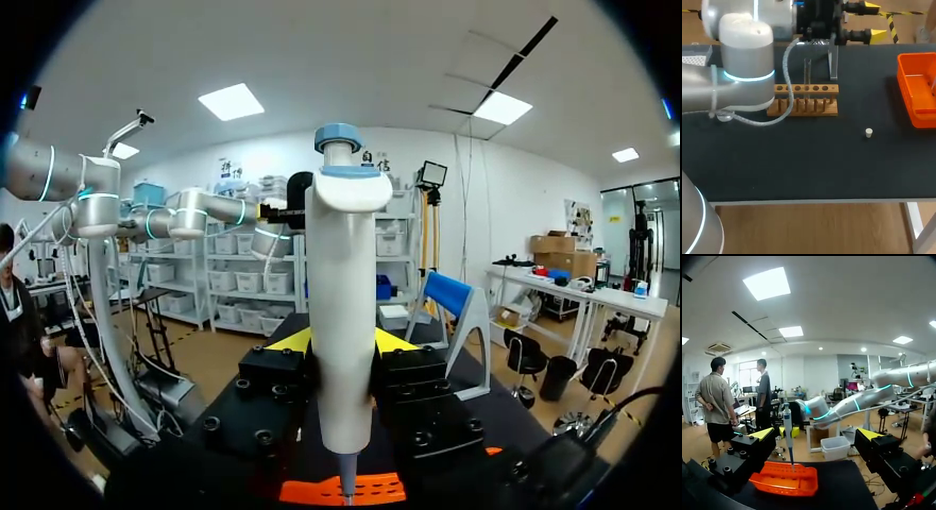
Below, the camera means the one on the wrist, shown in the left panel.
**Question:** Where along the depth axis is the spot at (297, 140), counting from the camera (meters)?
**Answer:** 2.714 meters

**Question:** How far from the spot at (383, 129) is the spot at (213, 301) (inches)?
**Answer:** 124.2 inches

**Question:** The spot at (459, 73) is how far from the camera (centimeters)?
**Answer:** 138.2 centimeters

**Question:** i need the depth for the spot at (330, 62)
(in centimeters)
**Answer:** 144.7 centimeters

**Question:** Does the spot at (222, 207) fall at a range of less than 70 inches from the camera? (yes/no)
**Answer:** yes

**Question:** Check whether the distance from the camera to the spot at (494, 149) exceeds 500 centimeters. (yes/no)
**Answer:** no

